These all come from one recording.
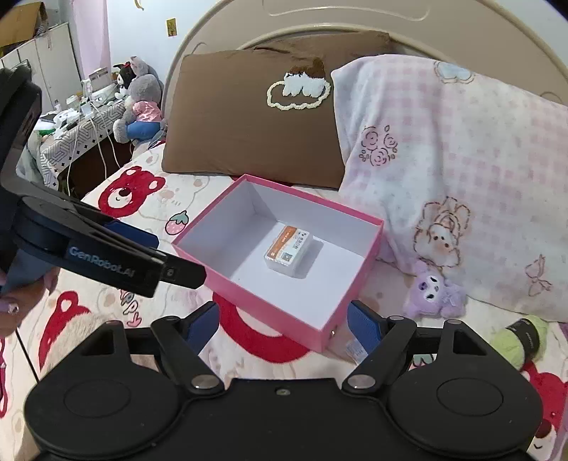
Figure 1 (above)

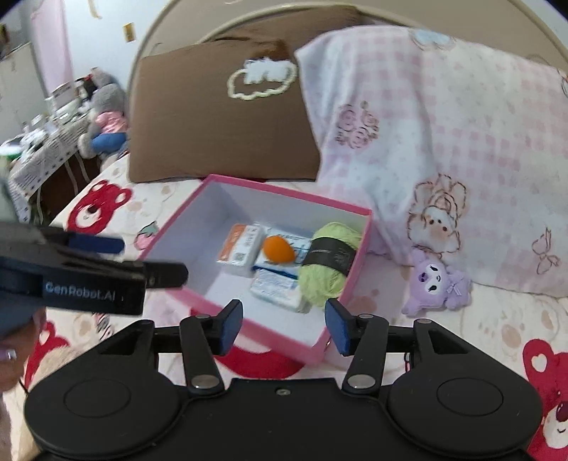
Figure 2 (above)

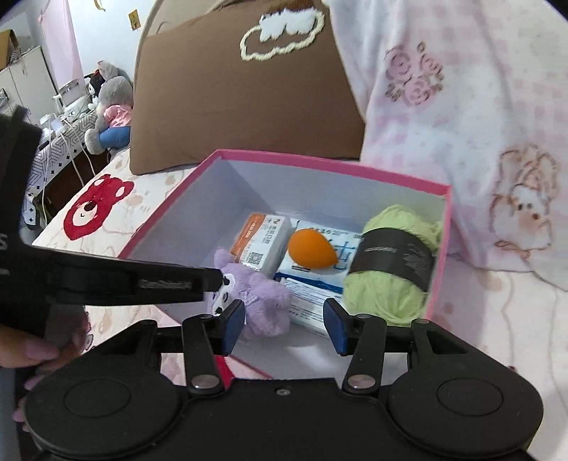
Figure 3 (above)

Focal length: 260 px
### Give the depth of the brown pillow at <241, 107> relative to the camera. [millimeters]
roughly 393 mm

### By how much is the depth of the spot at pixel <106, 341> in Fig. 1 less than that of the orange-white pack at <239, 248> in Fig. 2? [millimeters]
365 mm

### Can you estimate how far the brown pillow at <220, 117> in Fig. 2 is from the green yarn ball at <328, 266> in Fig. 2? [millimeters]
roughly 391 mm

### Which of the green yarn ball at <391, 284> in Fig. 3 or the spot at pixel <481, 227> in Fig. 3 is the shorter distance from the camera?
the green yarn ball at <391, 284> in Fig. 3

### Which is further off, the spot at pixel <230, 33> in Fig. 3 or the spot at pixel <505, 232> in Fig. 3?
the spot at pixel <230, 33> in Fig. 3

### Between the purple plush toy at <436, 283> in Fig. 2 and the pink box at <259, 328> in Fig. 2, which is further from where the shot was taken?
the purple plush toy

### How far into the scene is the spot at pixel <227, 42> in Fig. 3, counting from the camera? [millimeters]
roughly 356 mm

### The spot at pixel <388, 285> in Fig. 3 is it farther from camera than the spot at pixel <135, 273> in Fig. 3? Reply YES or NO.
YES

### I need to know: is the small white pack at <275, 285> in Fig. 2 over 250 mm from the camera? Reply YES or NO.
YES

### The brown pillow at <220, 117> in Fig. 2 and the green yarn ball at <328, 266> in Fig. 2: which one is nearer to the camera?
the green yarn ball

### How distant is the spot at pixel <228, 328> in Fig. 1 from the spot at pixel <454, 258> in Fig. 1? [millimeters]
roughly 401 mm

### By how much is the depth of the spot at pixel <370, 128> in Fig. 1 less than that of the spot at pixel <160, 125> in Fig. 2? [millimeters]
172 mm

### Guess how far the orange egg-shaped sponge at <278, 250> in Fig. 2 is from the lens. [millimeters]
roughly 400 mm

